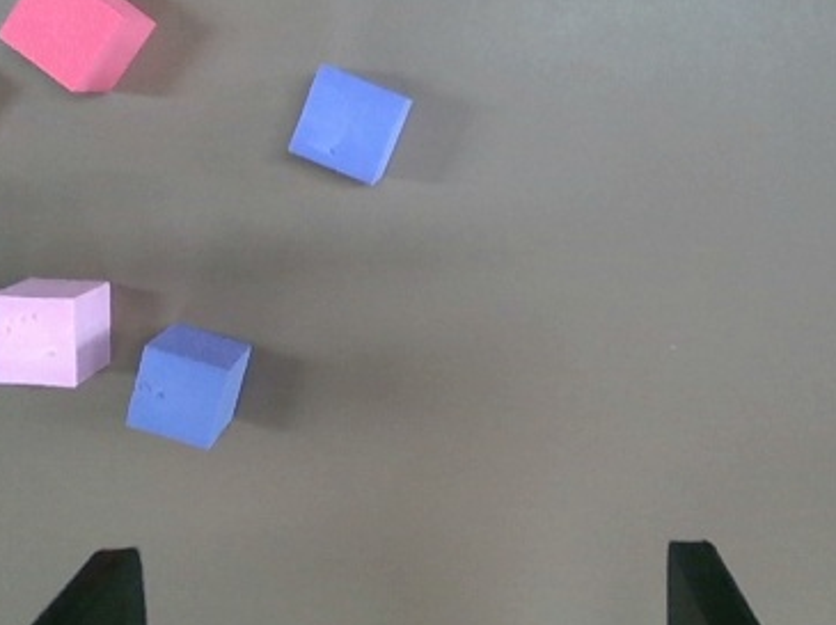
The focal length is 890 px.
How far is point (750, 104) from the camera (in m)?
0.617
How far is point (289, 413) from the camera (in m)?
0.664
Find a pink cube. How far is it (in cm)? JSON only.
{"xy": [44, 323], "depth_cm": 59.5}
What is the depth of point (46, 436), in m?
0.671
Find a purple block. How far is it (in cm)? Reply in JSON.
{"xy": [193, 369], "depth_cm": 59.8}
